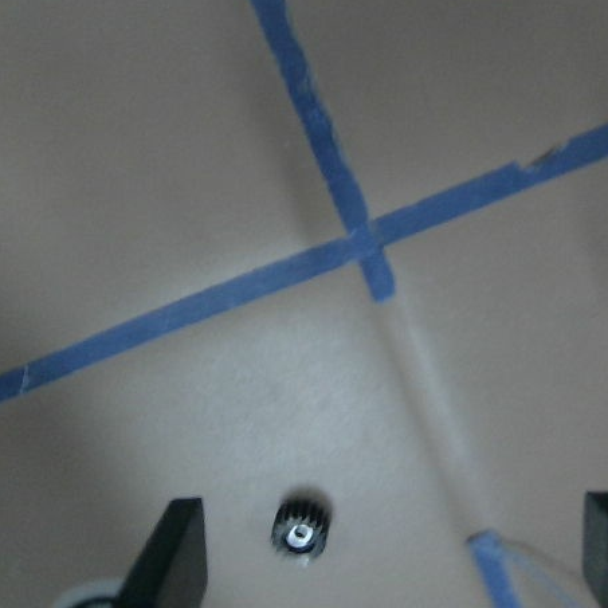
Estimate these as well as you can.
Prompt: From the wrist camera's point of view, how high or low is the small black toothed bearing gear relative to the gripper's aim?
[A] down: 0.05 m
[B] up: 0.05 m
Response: A

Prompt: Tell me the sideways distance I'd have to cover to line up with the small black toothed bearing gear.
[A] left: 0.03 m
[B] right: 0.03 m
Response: A

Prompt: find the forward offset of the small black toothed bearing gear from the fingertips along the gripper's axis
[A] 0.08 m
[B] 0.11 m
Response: A

